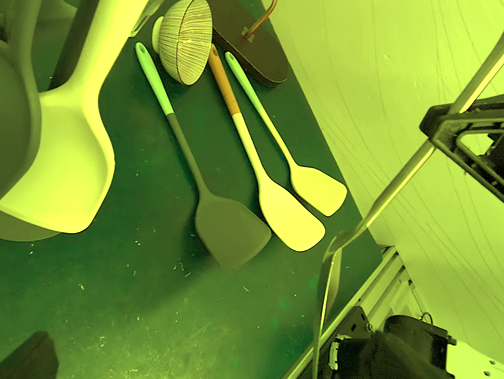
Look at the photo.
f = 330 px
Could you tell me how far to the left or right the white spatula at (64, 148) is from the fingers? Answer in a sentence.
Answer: The sideways correction needed to align the end effector with the white spatula at (64, 148) is 0.095 meters left.
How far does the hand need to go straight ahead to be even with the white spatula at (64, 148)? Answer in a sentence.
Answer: The forward offset of the white spatula at (64, 148) from the gripper's fingertips along the gripper's axis is 0.129 meters.
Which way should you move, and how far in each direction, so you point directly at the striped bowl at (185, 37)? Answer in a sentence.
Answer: The planar move that aligns the end effector with the striped bowl at (185, 37) is 0.036 meters left and 0.037 meters up.
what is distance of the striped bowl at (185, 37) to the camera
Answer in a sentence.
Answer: By my estimate, the striped bowl at (185, 37) is 0.432 meters from the camera.
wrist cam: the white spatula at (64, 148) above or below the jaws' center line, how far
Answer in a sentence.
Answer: In the wrist camera image, the vertical offset of the white spatula at (64, 148) from the gripper's pointing line is 0.004 meters up.
